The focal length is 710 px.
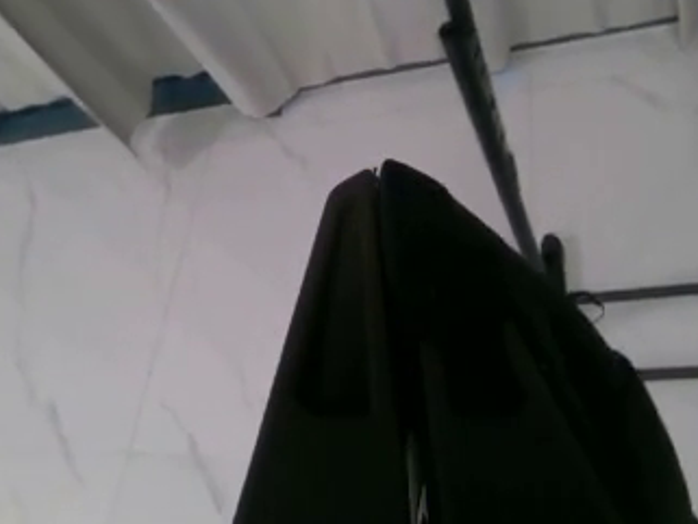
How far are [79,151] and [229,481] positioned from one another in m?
1.024

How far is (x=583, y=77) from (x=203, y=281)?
2.939 ft

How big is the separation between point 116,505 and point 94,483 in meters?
0.071

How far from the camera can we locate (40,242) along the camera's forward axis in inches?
68.41

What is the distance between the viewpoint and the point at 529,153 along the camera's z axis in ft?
4.556

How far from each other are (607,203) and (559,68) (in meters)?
0.335

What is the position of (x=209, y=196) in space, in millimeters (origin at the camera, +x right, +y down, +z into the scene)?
(-327, -151, 1624)

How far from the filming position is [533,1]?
1366 millimetres

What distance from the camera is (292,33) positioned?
149.3cm

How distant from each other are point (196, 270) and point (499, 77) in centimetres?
77.1

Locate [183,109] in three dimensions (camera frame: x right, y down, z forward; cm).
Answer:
(-42.8, -38.9, 177.6)

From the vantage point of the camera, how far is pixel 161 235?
1.616 m

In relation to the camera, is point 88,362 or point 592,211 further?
point 88,362

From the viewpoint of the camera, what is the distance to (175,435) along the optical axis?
1373 millimetres

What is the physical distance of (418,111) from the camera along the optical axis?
60.20 inches

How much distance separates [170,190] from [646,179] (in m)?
1.037

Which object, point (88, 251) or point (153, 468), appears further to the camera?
point (88, 251)

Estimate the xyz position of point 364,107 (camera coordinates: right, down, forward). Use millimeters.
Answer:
(30, -349, 1588)

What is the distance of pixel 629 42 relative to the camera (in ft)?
4.651

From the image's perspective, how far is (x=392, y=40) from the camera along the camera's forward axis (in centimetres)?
150.5

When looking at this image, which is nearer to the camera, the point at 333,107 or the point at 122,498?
the point at 122,498
